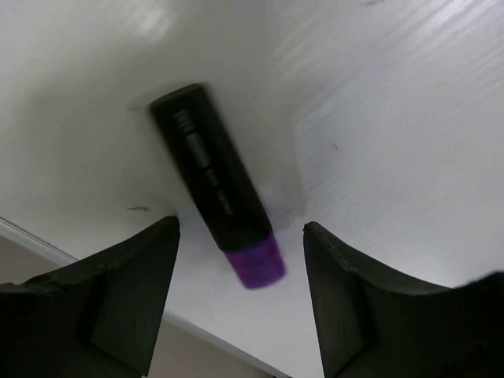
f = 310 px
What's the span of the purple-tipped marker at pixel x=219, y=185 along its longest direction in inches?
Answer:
3.6 in
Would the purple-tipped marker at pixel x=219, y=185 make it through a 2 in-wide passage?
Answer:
yes
